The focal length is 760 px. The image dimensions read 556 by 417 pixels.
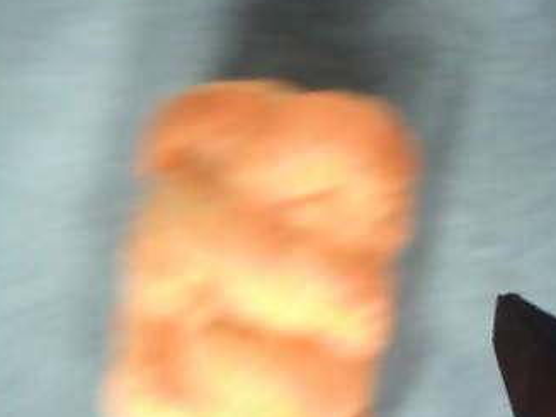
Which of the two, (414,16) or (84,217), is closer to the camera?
(414,16)

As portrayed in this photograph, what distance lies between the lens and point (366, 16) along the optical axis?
175mm

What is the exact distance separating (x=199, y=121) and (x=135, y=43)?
4.9 cm

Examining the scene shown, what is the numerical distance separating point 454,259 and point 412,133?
0.102 feet

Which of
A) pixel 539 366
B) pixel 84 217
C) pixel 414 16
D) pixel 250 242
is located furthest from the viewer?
pixel 84 217

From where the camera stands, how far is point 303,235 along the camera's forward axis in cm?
13.9

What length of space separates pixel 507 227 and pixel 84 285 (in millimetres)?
105

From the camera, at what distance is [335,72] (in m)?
0.179

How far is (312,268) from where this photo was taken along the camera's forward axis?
13.9 centimetres

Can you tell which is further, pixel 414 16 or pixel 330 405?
pixel 414 16

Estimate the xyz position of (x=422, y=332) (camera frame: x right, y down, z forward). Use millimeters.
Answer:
(34, 29, 189)

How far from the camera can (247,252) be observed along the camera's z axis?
0.139m

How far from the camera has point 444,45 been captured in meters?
0.174

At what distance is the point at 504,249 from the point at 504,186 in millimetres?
15

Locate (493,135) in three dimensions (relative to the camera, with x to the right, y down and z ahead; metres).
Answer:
(0.048, -0.017, 0.177)

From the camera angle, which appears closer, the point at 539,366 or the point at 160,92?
the point at 539,366

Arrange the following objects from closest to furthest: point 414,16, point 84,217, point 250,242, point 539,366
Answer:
point 539,366 < point 250,242 < point 414,16 < point 84,217

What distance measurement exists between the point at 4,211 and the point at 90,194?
25mm

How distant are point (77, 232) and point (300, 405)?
8.2 cm

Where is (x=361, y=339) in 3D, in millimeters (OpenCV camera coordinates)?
(15, 24, 146)

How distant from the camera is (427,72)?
176 millimetres

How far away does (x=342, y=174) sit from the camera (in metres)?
0.138

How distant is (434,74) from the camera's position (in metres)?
0.176
